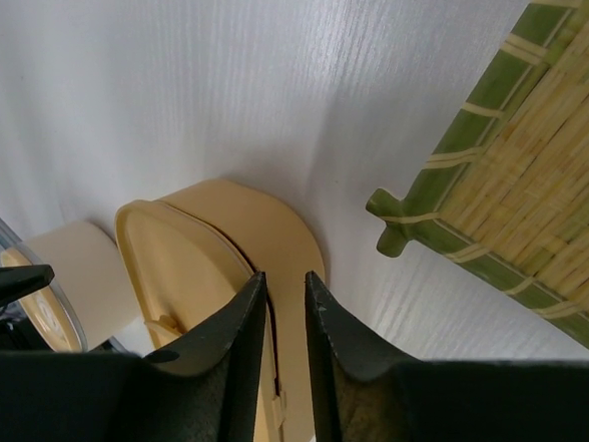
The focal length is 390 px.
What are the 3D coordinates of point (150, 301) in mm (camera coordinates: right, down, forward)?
(-82, 46, 223)

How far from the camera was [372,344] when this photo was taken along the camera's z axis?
81 mm

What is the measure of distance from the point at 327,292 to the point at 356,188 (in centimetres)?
5.9

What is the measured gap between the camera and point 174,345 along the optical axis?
0.262 ft

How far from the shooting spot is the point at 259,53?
0.166 m

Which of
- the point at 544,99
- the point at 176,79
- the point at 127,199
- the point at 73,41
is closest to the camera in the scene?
the point at 544,99

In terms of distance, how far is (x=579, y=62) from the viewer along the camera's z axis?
0.095 meters

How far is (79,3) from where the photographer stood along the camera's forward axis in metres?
0.233

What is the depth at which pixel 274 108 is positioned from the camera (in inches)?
6.81

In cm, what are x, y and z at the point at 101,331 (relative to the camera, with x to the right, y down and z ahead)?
(-16.9, 9.7, 34.1)

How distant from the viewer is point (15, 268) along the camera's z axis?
0.503 feet

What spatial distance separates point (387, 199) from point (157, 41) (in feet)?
0.509

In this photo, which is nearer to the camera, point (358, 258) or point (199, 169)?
point (358, 258)

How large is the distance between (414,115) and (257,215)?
0.247 feet

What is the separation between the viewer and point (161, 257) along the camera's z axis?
18.5 cm

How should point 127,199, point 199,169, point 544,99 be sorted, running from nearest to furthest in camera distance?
1. point 544,99
2. point 199,169
3. point 127,199

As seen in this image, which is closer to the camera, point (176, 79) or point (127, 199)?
point (176, 79)

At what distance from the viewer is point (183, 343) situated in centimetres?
8.1

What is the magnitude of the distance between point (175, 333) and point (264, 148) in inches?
4.24

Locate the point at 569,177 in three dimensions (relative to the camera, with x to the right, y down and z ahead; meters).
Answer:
(0.075, -0.012, 0.106)

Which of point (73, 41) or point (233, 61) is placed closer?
point (233, 61)

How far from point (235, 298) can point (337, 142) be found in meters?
0.080

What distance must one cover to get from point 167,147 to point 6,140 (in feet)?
1.025
